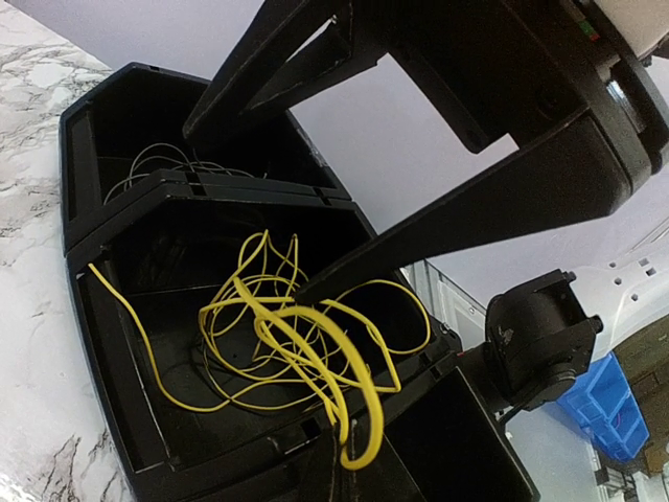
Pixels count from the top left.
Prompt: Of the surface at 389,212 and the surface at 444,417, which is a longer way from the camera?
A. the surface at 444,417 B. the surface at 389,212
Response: B. the surface at 389,212

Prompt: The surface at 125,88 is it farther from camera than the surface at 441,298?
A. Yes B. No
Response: B. No

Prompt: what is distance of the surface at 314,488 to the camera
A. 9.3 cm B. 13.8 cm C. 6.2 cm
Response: C. 6.2 cm

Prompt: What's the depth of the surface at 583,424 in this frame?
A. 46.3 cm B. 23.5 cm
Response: A. 46.3 cm

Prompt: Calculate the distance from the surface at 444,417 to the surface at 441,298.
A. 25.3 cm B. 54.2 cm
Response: A. 25.3 cm

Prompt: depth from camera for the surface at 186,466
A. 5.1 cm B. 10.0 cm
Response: B. 10.0 cm

